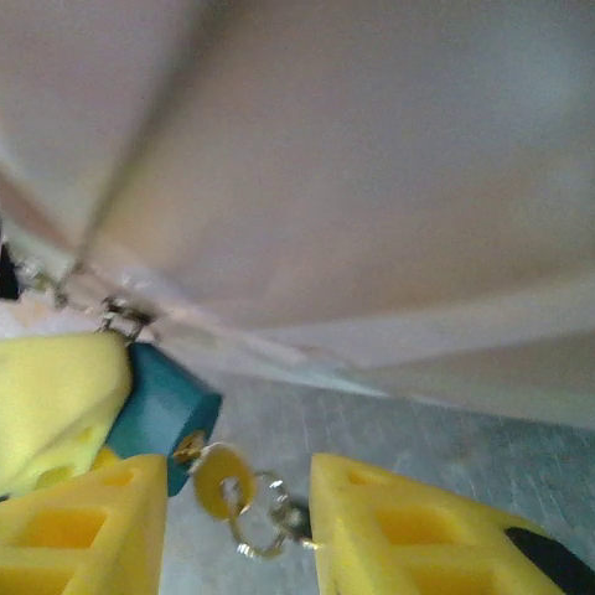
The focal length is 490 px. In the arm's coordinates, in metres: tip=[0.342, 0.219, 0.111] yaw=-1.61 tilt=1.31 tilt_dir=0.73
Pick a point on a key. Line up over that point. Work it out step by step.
Key: at (220, 481)
Where the gripper would land: (240, 475)
Error right in the image ~ -0.003 m
Error up in the image ~ -0.001 m
Image right, in the arm's axes = (cos(yaw), sin(yaw)) = (cos(-1.61), sin(-1.61)) = (-0.039, -0.999)
Image up, in the arm's axes = (-sin(yaw), cos(yaw)) = (0.999, -0.039)
Move = error right * image right + error up * image up = -0.003 * (-0.039, -0.999) + (-0.001) * (0.999, -0.039) = (-0.001, 0.003) m
Goal = tip + move = (0.342, 0.219) + (-0.001, 0.003) = (0.341, 0.222) m
Distance to move = sqrt((-0.001)**2 + 0.003**2) = 0.003 m
Lined up before moving (within 0.02 m)? 0.003 < 0.02, so yes
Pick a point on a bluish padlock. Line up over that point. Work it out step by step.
Bluish padlock: at (161, 415)
Where the gripper would land: (240, 475)
Error right in the image ~ -0.005 m
Error up in the image ~ 0.012 m
Image right, in the arm's axes = (cos(yaw), sin(yaw)) = (cos(-1.61), sin(-1.61)) = (-0.039, -0.999)
Image up, in the arm's axes = (-sin(yaw), cos(yaw)) = (0.999, -0.039)
Move = error right * image right + error up * image up = -0.005 * (-0.039, -0.999) + 0.012 * (0.999, -0.039) = (0.012, 0.005) m
Goal = tip + move = (0.342, 0.219) + (0.012, 0.005) = (0.354, 0.224) m
Distance to move = sqrt(0.012**2 + 0.005**2) = 0.013 m
Lined up before moving (within 0.02 m)? 0.013 < 0.02, so yes
